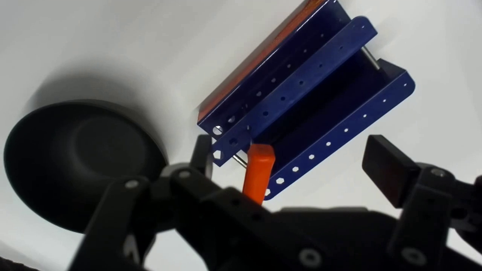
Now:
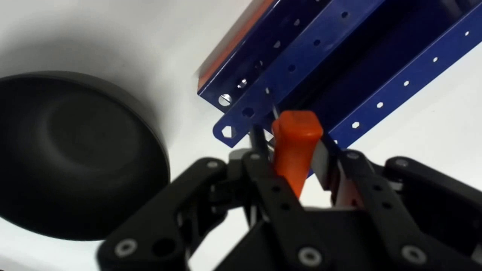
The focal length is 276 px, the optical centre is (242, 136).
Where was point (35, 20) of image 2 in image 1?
[79, 60]
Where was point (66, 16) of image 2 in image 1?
[103, 59]
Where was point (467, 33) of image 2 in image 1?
[384, 100]
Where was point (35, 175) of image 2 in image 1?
[61, 178]
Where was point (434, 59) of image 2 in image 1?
[364, 115]
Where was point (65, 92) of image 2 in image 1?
[94, 115]
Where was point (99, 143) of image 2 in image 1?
[115, 157]
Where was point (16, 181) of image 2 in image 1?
[46, 182]
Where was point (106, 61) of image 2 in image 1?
[129, 93]
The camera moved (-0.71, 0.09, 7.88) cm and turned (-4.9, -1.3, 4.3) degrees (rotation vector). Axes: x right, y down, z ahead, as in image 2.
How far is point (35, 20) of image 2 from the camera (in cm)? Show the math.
Match in image 1: (79, 60)
Lens distortion: small
Corrected for the turn = (79, 60) rotated by (4.9, 1.3, -4.3) degrees = (77, 48)
Disparity in x = 77 − 35 = 42 px
Pixels from centre = 77 − 242 = -165 px
Depth = (focal length × move right − pixels from centre × move ahead) ÷ disparity = (276 × (-0.71) − (-165) × 7.88) ÷ 42 = (-195.96 − (-1300.2)) ÷ 42 = 1104.24 ÷ 42 = 26.3 cm
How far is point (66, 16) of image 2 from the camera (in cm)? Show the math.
Match in image 1: (103, 59)
Lens distortion: small
Corrected for the turn = (103, 59) rotated by (4.9, 1.3, -4.3) degrees = (101, 45)
Disparity in x = 101 − 66 = 35 px
Pixels from centre = 101 − 242 = -141 px
Depth = (focal length × move right − pixels from centre × move ahead) ÷ disparity = (276 × (-0.71) − (-141) × 7.88) ÷ 35 = (-195.96 − (-1111.08)) ÷ 35 = 915.12 ÷ 35 = 26.1 cm
